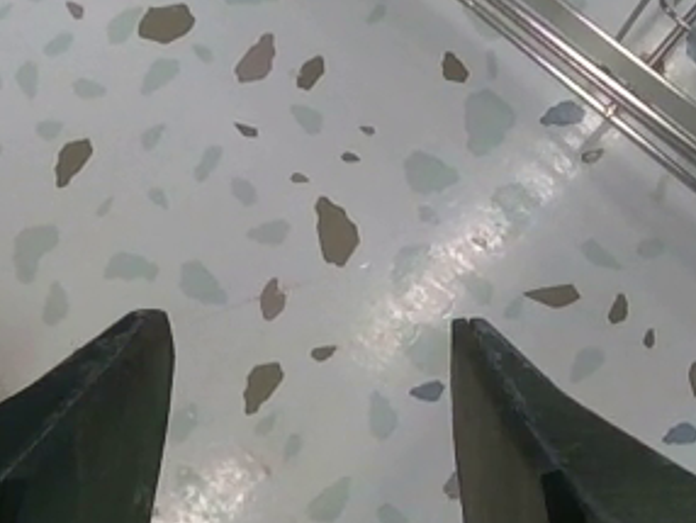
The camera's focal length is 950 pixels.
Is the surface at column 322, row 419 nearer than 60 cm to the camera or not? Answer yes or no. Yes.
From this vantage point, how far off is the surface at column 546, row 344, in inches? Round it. Approximately 13 in.
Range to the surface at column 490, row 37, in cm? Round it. Approximately 34 cm.
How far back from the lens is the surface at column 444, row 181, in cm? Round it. Approximately 34 cm.
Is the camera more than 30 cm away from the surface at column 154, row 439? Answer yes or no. No.
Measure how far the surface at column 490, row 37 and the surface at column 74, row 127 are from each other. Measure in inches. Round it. Approximately 6 in.
